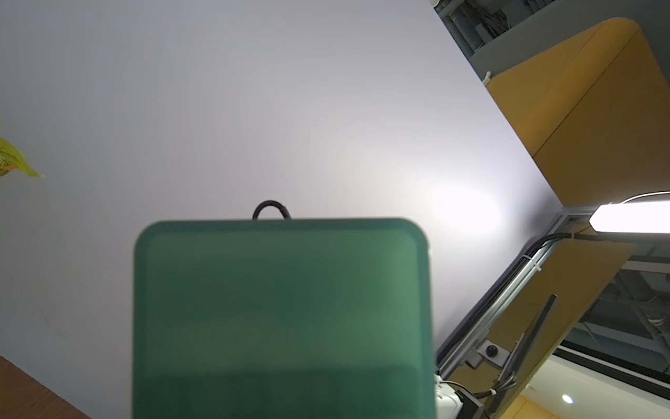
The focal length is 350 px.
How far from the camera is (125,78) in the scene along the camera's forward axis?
0.559 metres

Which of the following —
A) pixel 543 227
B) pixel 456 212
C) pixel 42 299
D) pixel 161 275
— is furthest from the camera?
pixel 543 227

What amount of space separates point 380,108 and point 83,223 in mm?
559

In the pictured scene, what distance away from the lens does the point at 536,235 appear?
854 mm

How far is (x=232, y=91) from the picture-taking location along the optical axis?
613 millimetres

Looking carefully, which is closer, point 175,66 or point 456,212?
point 175,66

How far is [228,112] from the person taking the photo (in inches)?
24.10

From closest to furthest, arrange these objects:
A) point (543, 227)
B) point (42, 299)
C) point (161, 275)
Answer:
point (161, 275) → point (42, 299) → point (543, 227)

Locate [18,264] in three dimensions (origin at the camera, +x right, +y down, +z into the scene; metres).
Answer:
(-0.524, 0.082, 0.519)

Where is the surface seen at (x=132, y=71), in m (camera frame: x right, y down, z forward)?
(-0.327, -0.204, 0.562)

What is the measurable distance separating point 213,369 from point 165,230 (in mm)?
29

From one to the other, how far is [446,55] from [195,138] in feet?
1.605

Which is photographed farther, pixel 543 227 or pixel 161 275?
pixel 543 227

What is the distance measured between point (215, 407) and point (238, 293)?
0.023 m

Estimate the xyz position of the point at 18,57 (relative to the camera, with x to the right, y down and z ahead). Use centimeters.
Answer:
(-47.6, -21.2, 50.9)

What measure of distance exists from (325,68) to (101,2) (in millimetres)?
363

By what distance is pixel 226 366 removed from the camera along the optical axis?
0.069m

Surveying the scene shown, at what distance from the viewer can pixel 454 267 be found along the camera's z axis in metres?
0.786

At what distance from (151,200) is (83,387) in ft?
1.133

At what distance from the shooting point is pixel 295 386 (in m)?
0.071

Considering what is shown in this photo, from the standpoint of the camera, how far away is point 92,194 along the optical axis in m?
0.550

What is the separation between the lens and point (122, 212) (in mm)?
566
